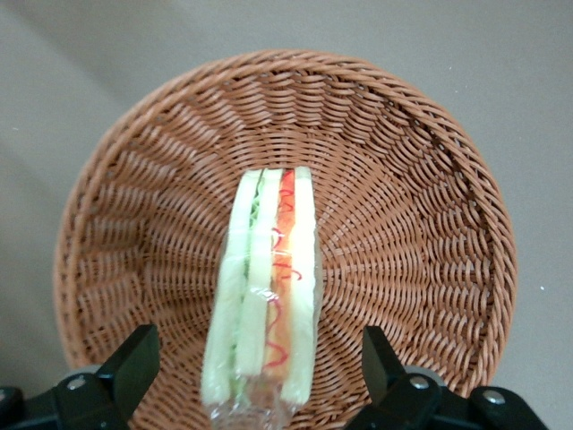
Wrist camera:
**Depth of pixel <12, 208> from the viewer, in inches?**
Roughly 10.3 inches.

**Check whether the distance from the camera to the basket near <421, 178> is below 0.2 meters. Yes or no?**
No

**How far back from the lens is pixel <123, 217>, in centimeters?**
The depth is 23.8 centimeters.

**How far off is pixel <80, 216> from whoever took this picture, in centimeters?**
Pixel <80, 216> sits about 21.2 centimeters away.

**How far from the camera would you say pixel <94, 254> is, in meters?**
Approximately 0.227 meters.

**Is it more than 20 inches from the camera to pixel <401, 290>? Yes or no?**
No

